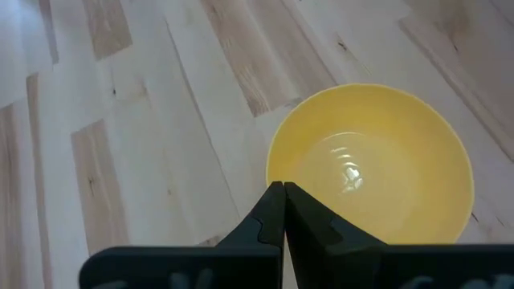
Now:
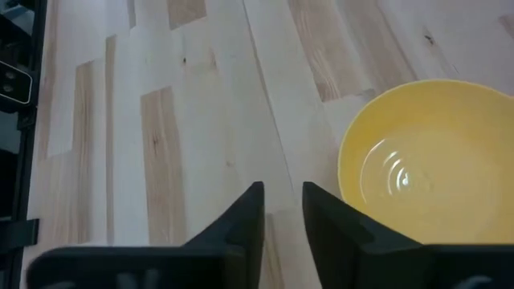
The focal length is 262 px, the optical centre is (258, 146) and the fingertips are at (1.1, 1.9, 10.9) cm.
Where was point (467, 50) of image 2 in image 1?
[375, 52]
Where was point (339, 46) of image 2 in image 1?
[264, 61]
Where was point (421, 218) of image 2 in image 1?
[357, 217]
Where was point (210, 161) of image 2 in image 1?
[151, 192]
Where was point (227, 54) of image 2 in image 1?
[157, 81]
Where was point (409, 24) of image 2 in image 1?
[323, 34]
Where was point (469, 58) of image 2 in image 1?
[378, 59]
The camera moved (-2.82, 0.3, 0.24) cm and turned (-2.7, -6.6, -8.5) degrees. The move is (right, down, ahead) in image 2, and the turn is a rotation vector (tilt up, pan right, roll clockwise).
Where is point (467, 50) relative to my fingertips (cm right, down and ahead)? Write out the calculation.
In image 1: (375, 52)
Lens distortion: small
Corrected for the turn = (375, 52) rotated by (2.7, 6.6, 8.5) degrees = (431, 54)
Parallax in x = 431 - 467 = -36 px
Pixels from centre = 431 - 258 = 173 px
Depth = (focal length × move right - pixels from centre × move ahead) / parallax = (262 × (-2.82) - 173 × 0.24) / (-36) = (-738.84 - 41.52) / (-36) = -780.36 / (-36) = 21.7 cm
Right of the camera ≈ 17.5 cm
Down from the camera ≈ -8.1 cm
From the fingertips = (right, down, depth) - fingertips = (17.5, -8.1, 21.7) - (1.1, 1.9, 10.9) = (16.4, -10.0, 10.8) cm
If I closed now, would that point be between the fingertips? no
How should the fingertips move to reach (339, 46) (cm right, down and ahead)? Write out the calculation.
In image 1: (264, 61)
Lens distortion: small
Corrected for the turn = (264, 61) rotated by (2.7, 6.6, 8.5) degrees = (309, 50)
Parallax in x = 309 - 339 = -30 px
Pixels from centre = 309 - 258 = 51 px
Depth = (focal length × move right - pixels from centre × move ahead) / parallax = (262 × (-2.82) - 51 × 0.24) / (-30) = (-738.84 - 12.24) / (-30) = -751.08 / (-30) = 25.0 cm
Right of the camera = (x - centre x) × depth / focal length = (339 - 258) × 25.0 / 262 = 7.7 cm
Down from the camera = (y - centre y) × depth / focal length = (46 - 146) × 25.0 / 262 = -9.5 cm
From the fingertips = (right, down, depth) - fingertips = (7.7, -9.5, 25.0) - (1.1, 1.9, 10.9) = (6.6, -11.4, 14.1) cm
If I closed now, would that point be between the fingertips? no
